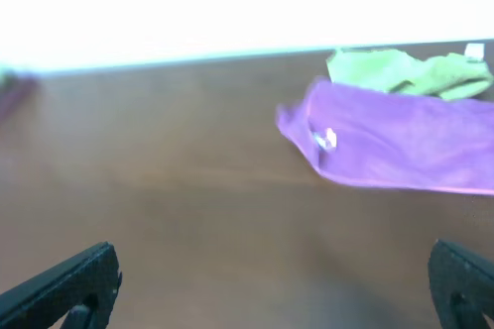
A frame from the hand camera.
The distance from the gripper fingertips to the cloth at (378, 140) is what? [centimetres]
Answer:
Around 28.9 cm to the cloth at (378, 140).
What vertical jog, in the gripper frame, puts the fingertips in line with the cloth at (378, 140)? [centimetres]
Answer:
You'd move 6.7 cm down.
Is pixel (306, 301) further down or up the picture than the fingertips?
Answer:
In the picture, pixel (306, 301) appears further down.
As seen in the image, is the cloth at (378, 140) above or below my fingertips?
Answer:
In the image, the cloth at (378, 140) is above the fingertips.
